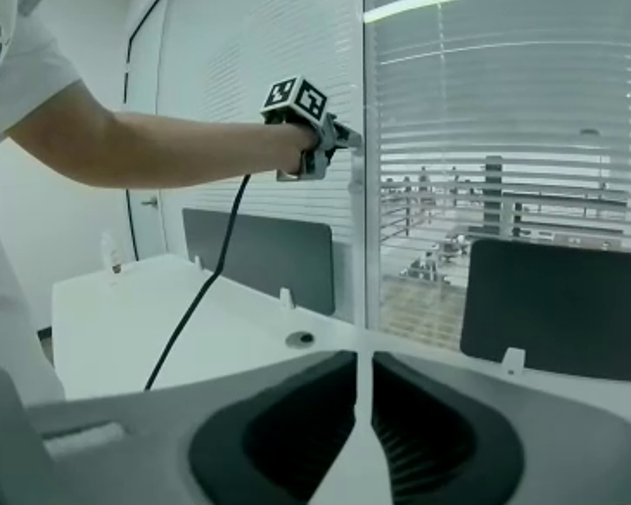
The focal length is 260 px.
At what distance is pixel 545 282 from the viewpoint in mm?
321

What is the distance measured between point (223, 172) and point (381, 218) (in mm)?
332

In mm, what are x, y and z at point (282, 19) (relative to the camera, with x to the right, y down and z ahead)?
(-119, -642, 576)

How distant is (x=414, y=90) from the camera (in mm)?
426

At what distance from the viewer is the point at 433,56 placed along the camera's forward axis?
0.382m

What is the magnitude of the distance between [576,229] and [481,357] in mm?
290

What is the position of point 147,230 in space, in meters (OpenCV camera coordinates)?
(-1.136, -0.123, 1.664)

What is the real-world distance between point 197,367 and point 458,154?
2.200 ft

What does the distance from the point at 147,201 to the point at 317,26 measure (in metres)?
1.486

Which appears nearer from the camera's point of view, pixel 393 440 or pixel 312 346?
pixel 393 440

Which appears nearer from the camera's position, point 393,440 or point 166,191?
point 393,440

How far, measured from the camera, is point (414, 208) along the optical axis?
19.05 inches

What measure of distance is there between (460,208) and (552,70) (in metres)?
0.300

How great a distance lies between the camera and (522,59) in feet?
0.930

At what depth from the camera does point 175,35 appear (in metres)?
1.005

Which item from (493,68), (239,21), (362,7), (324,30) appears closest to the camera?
(493,68)

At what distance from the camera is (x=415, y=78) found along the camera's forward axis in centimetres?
41.6

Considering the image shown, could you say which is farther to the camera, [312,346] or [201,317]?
[201,317]

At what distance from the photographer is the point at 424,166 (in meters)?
0.451

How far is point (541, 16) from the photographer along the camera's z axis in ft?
0.760

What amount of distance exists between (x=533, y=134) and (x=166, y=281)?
1.180 m

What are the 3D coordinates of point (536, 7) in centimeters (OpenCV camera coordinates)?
(36.4, -42.0, 23.1)

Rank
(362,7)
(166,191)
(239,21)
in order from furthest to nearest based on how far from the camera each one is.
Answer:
(166,191), (239,21), (362,7)
